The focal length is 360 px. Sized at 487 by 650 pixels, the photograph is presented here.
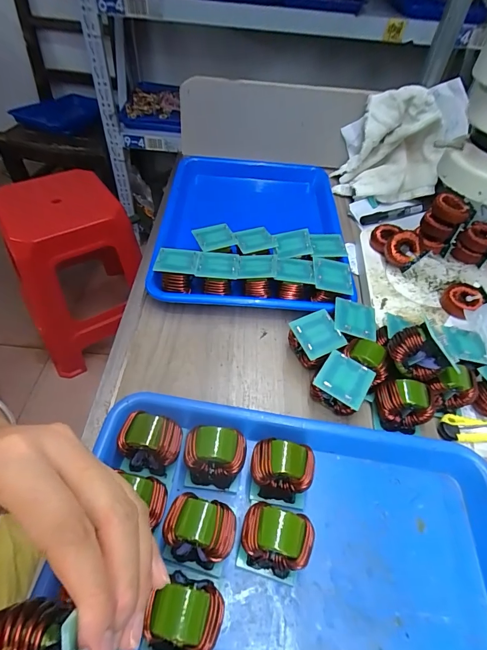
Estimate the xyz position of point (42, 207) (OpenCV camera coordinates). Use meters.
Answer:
(-0.554, -0.324, 0.995)

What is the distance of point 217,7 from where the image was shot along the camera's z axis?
3.309ft

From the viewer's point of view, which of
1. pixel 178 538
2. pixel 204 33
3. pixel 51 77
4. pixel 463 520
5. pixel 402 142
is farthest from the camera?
pixel 51 77

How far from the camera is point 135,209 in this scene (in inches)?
61.39

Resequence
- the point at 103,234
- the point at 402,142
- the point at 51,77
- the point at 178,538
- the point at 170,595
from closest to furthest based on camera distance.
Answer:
the point at 170,595
the point at 178,538
the point at 402,142
the point at 103,234
the point at 51,77

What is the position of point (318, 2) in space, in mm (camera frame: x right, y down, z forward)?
(209, -901, 1009)

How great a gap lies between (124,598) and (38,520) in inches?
1.63

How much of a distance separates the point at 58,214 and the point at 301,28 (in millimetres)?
882

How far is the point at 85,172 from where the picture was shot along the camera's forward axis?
1092mm

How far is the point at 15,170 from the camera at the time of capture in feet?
5.010

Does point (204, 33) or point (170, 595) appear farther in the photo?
point (204, 33)

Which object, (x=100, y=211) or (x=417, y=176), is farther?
(x=100, y=211)

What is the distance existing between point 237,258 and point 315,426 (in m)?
0.216

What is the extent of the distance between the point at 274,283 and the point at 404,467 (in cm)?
22.4

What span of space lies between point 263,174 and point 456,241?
0.323 metres

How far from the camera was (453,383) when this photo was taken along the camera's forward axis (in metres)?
0.333

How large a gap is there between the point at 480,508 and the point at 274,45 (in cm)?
132.8

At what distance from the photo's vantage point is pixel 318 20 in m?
1.024

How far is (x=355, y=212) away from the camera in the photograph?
57.9 centimetres

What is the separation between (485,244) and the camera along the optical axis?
0.457m

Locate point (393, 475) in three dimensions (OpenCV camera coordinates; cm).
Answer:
(13.3, 13.4, 31.9)

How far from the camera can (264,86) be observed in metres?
0.583

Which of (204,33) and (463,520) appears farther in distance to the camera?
(204,33)
